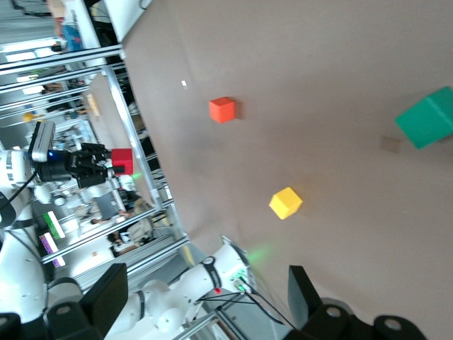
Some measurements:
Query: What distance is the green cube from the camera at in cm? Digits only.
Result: 32.0
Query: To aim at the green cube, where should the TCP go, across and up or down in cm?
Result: right by 24.7, up by 9.7
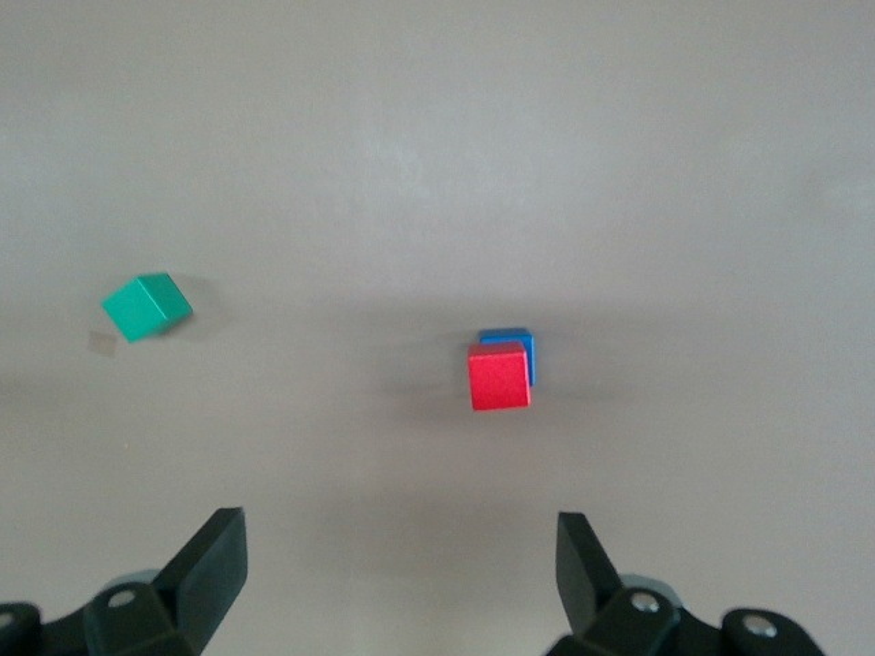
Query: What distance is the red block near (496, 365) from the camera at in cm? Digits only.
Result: 44.6
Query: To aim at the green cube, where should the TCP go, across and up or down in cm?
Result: left by 26.3, up by 4.5
